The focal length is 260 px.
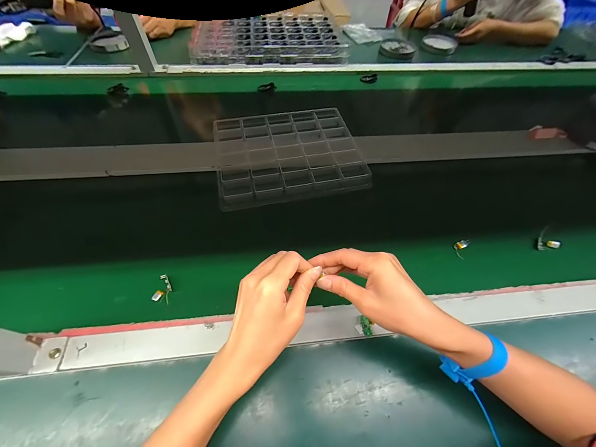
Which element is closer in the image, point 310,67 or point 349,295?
point 349,295

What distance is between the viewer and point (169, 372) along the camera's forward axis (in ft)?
1.048

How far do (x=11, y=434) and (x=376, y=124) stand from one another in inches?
52.88

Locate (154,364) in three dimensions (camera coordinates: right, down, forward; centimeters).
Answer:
(-18.1, 17.8, 32.2)

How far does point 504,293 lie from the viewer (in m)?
0.393

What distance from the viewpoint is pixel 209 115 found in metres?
1.149

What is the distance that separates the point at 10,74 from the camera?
62.3 cm

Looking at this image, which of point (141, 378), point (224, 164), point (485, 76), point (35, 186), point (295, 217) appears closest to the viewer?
point (141, 378)

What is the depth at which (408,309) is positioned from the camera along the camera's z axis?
0.233 m

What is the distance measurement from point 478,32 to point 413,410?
3.825 ft

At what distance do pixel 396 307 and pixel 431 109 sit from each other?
43.69 inches

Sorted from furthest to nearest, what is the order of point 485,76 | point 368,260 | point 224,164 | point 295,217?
1. point 485,76
2. point 295,217
3. point 224,164
4. point 368,260

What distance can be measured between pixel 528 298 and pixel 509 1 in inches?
43.46

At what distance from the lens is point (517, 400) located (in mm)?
261

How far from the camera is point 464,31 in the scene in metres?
0.904

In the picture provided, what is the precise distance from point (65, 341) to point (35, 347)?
0.029m

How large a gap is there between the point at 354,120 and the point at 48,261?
4.047 ft

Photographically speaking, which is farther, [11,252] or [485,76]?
[485,76]

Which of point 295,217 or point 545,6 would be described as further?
point 545,6

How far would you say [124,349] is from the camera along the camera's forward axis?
33.2 centimetres

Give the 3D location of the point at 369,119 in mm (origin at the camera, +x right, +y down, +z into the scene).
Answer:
(337, -488, 1208)

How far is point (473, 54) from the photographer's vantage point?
37.17 inches

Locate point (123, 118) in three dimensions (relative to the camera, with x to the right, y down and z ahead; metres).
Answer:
(-0.622, -0.373, 0.910)
